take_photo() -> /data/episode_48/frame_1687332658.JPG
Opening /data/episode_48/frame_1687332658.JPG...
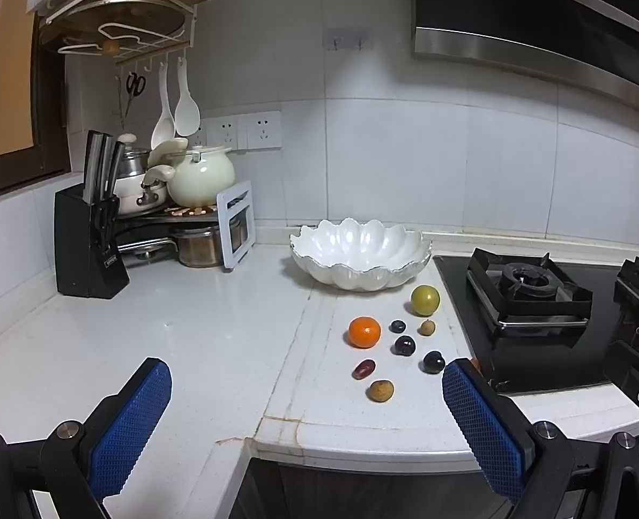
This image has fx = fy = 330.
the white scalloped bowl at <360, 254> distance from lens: 736 millimeters
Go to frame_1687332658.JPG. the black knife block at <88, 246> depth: 511 millimeters
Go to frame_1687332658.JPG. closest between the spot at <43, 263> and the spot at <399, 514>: the spot at <399, 514>
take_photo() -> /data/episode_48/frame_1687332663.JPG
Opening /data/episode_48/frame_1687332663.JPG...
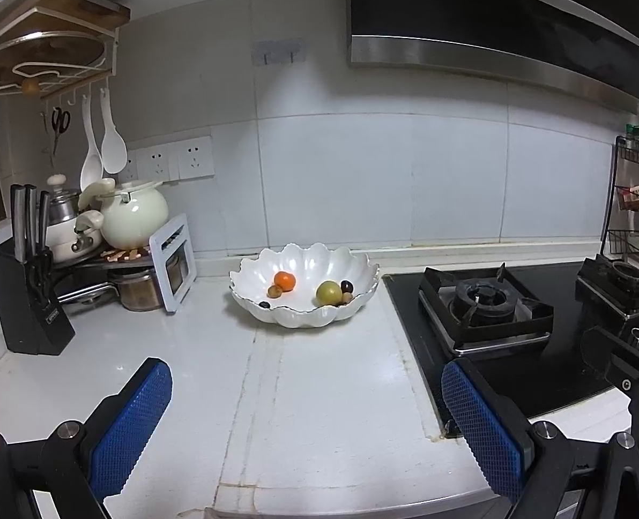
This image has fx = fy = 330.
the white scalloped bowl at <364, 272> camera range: 663 millimeters
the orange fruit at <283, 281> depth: 657 millimeters
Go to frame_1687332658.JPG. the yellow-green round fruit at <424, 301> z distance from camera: 495 millimeters
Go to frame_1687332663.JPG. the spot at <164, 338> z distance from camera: 541 millimeters
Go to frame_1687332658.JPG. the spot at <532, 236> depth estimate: 738 millimeters
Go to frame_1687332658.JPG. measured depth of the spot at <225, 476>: 252 millimeters
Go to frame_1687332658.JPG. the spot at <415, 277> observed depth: 645 millimeters
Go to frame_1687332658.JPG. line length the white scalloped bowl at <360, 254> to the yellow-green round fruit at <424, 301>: 264 millimeters
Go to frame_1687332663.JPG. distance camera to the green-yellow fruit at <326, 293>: 588 millimeters
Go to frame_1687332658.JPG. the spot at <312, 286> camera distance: 620 millimeters
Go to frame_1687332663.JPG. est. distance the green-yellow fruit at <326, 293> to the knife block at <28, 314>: 566 millimeters
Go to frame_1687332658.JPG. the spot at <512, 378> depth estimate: 350 millimeters
